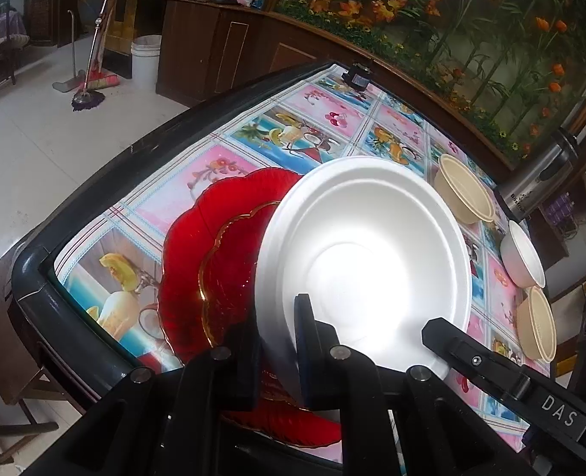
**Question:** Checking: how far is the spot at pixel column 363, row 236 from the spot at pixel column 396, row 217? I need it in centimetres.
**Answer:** about 2.3 centimetres

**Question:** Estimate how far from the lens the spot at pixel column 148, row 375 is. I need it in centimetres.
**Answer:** about 6.3 centimetres

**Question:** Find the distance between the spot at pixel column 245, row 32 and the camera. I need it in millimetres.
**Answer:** about 1115 millimetres

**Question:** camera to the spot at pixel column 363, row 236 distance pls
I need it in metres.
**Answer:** about 0.157 metres

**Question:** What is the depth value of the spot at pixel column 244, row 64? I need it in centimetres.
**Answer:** about 129.9 centimetres

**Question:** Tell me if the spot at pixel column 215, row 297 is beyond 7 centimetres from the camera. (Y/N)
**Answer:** Y

